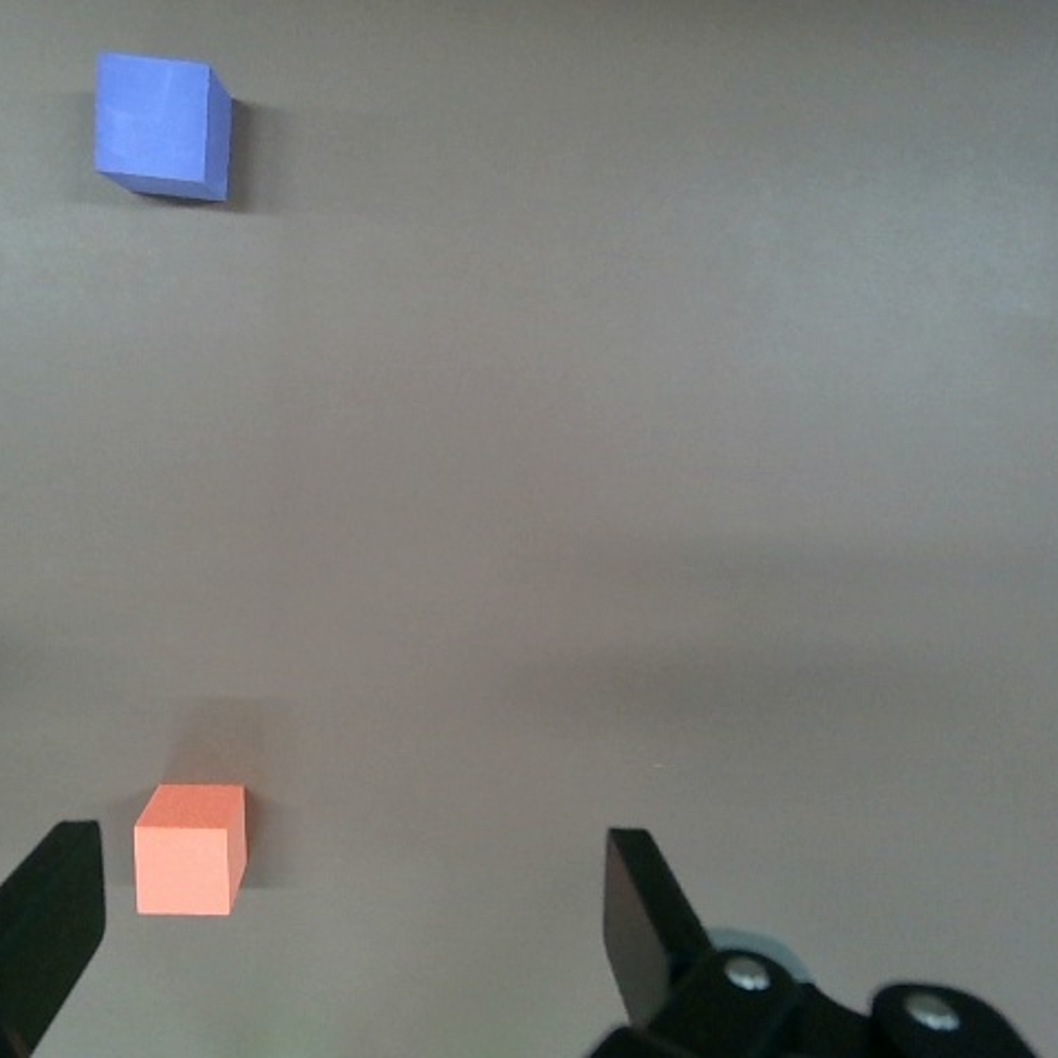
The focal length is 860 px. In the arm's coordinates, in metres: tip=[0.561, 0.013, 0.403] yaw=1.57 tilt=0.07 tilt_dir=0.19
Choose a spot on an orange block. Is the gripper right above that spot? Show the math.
Orange block: pixel (188, 832)
Going straight down, the gripper lands at: (387, 512)
Offset right in the picture ≈ -0.131 m
Offset up in the picture ≈ -0.196 m
Picture right, in the arm's axes = (cos(yaw), sin(yaw)) = (cos(1.57), sin(1.57)) = (0.001, 1.000)
Picture up, in the arm's axes = (-sin(yaw), cos(yaw)) = (-1.000, 0.001)
Move = offset right * picture right + offset up * picture up = -0.131 * (0.001, 1.000) + (-0.196) * (-1.000, 0.001) = (0.196, -0.131) m
Goal = tip + move = (0.561, 0.013) + (0.196, -0.131) = (0.757, -0.118) m
Length of the move = sqrt(0.196^2 + (-0.131)^2) = 0.236 m
Lined up (within 0.02 m)? 0.236 >= 0.02, so no
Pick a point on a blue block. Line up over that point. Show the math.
Blue block: pixel (159, 109)
Going straight down, the gripper lands at: (387, 512)
Offset right in the picture ≈ -0.114 m
Offset up in the picture ≈ 0.230 m
Picture right, in the arm's axes = (cos(yaw), sin(yaw)) = (cos(1.57), sin(1.57)) = (0.001, 1.000)
Picture up, in the arm's axes = (-sin(yaw), cos(yaw)) = (-1.000, 0.001)
Move = offset right * picture right + offset up * picture up = -0.114 * (0.001, 1.000) + 0.230 * (-1.000, 0.001) = (-0.230, -0.114) m
Goal = tip + move = (0.561, 0.013) + (-0.230, -0.114) = (0.331, -0.101) m
Length of the move = sqrt((-0.230)^2 + (-0.114)^2) = 0.257 m
Lined up already (within 0.02 m)? 0.257 >= 0.02, so no
